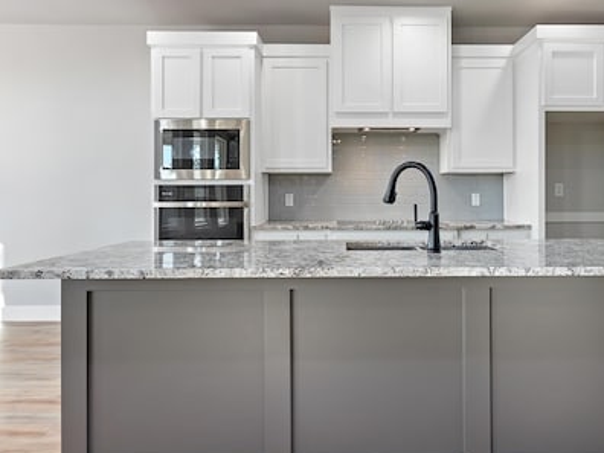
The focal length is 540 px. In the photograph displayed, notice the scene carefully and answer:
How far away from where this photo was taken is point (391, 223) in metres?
4.17

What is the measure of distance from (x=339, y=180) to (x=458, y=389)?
302 cm

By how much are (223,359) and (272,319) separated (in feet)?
0.78

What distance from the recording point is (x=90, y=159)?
198 inches

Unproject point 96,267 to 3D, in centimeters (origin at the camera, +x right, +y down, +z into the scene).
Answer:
(-67, 13, 185)

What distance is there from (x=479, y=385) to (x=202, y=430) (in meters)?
1.05

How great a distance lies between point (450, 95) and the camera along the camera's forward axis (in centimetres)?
419

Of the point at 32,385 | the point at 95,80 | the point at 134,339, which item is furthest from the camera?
the point at 95,80

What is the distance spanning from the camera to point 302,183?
4.85 m

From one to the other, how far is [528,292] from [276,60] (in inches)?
122

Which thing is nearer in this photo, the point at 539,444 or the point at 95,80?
the point at 539,444

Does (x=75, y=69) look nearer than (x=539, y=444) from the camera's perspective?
No

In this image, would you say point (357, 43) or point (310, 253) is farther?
point (357, 43)

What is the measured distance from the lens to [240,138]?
4199 millimetres

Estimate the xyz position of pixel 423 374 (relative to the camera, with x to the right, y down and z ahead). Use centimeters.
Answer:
(46, 56, 202)

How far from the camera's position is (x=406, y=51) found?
4152 millimetres

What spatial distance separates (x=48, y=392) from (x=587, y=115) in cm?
448

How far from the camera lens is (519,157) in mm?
4230

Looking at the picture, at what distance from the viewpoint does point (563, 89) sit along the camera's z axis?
12.4 feet

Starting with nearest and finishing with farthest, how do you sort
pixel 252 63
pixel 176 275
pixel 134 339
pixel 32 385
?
pixel 176 275, pixel 134 339, pixel 32 385, pixel 252 63

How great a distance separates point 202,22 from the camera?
15.5 ft

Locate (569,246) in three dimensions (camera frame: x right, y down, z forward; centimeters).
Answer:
(119, 9, 228)

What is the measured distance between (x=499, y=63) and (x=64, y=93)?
3.82 m
